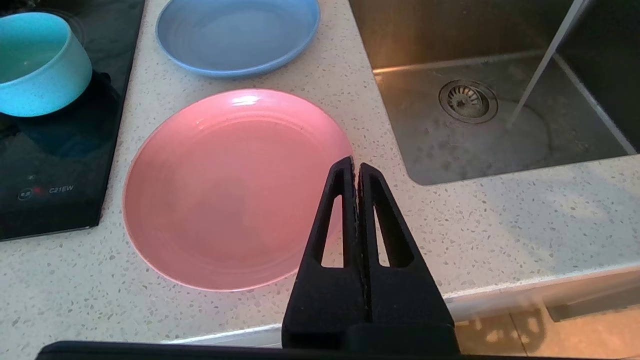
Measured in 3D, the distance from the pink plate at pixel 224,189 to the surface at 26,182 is 20.0 cm.
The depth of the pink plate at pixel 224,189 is 30.6 cm.
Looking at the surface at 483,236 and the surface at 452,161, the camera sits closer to the surface at 483,236.
